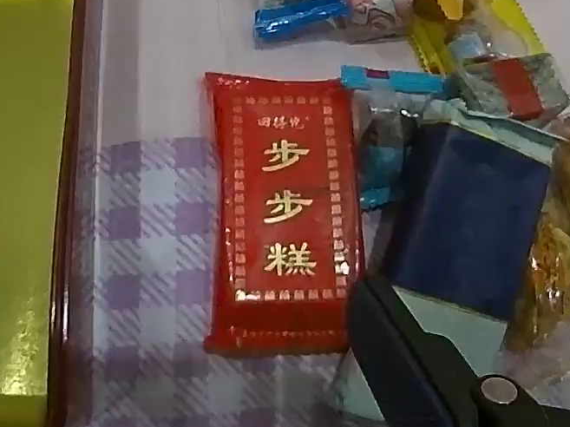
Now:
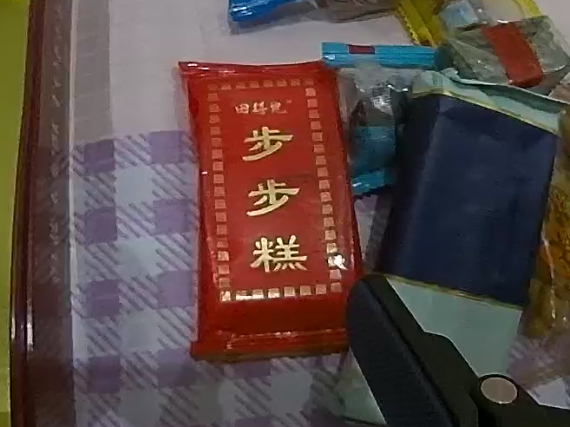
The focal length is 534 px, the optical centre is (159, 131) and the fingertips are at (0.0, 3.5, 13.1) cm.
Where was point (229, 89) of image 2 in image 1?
[252, 103]
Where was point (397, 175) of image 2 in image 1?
[402, 194]
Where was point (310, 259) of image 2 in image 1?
[319, 265]
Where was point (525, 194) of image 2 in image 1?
[517, 220]
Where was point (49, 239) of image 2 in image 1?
[79, 231]
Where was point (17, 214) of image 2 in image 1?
[58, 213]
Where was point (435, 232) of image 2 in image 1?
[434, 249]
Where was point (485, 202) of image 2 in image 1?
[481, 224]
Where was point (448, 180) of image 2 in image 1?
[448, 202]
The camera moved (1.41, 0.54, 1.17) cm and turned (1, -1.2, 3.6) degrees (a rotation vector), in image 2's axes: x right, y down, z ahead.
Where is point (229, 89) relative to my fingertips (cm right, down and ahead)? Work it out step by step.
Match in image 1: (252, 103)
Lens distortion: small
With the camera's turn undone = (252, 103) rotated by (-1, 1.2, -3.6) degrees = (262, 106)
Disparity in x = 262 - 229 = 33 px
Pixels from centre = 262 - 159 = 103 px
Depth = (focal length * move right - pixels from centre * move ahead) / disparity = (534 * 1.41 - 103 * 1.17) / 33 = (752.94 - 120.51) / 33 = 632.43 / 33 = 19.2 cm
Right of the camera = (x - centre x) * depth / focal length = (229 - 159) * 19.2 / 534 = 2.5 cm
Down from the camera = (y - centre y) * depth / focal length = (89 - 131) * 19.2 / 534 = -1.5 cm
Offset = (right, down, depth) - fingertips = (2.5, -1.5, 19.2) - (0.0, 3.5, 13.1) = (2.5, -5.0, 6.1) cm
Between the fingers? no
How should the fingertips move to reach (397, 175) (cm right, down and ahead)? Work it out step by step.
Match in image 1: (402, 194)
Lens distortion: too large to triangulate
Depth by eye ≈ 16.1 cm
Right of the camera ≈ 7.7 cm
Down from the camera ≈ 1.4 cm
Offset = (right, down, depth) - fingertips = (7.7, 1.4, 16.1) - (0.0, 3.5, 13.1) = (7.7, -2.1, 3.0) cm
Between the fingers? no
